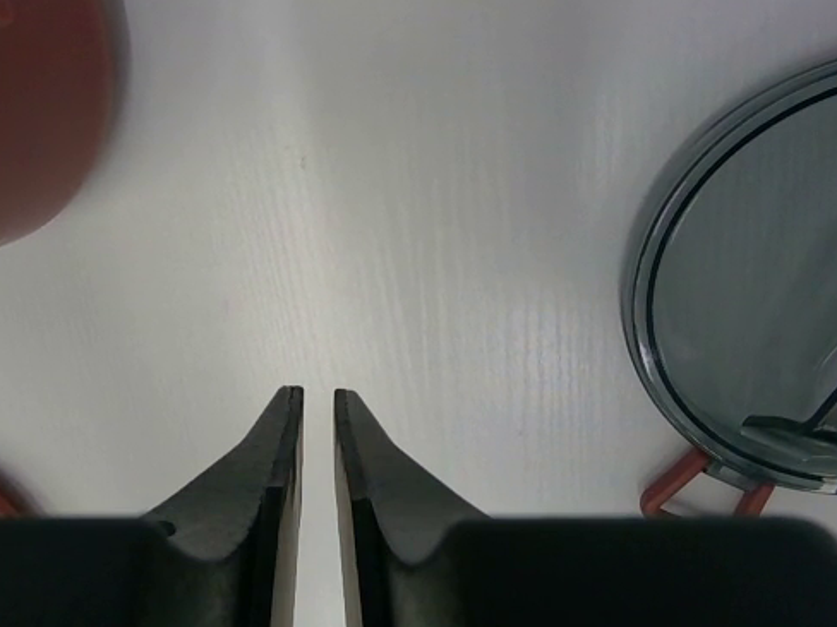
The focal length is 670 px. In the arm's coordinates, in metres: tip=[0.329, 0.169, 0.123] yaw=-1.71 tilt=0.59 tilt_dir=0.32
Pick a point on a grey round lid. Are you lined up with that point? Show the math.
Grey round lid: pixel (746, 278)
Going straight down, the gripper lands at: (405, 269)
Gap right in the picture ~ 0.111 m
Gap up in the picture ~ 0.007 m
Picture right, in the arm's axes = (cos(yaw), sin(yaw)) = (cos(-1.71), sin(-1.71)) = (-0.139, -0.990)
Picture up, in the arm's axes = (-sin(yaw), cos(yaw)) = (0.990, -0.139)
Move = gap right * picture right + gap up * picture up = 0.111 * (-0.139, -0.990) + 0.007 * (0.990, -0.139) = (-0.008, -0.111) m
Goal = tip + move = (0.329, 0.169) + (-0.008, -0.111) = (0.321, 0.058) m
Length of the move = sqrt((-0.008)**2 + (-0.111)**2) = 0.111 m
Lined up (within 0.02 m)? 0.111 >= 0.02, so no
